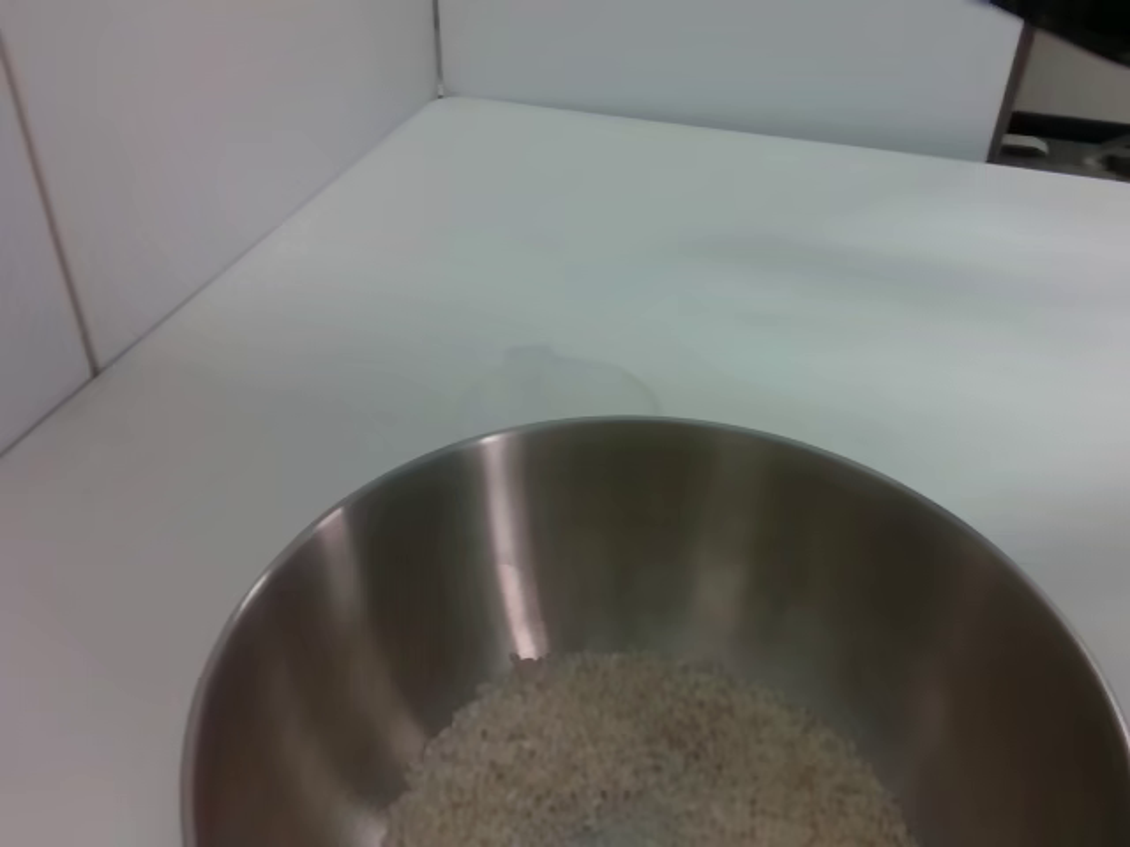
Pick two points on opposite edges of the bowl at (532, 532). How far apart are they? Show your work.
True size ~ 21.7 cm
Edge pixels: (223, 632), (1069, 632)
Size in the image = 1069 - 223 = 846 px
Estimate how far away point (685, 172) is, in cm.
70.2
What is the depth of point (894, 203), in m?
0.66
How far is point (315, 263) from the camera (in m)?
0.61
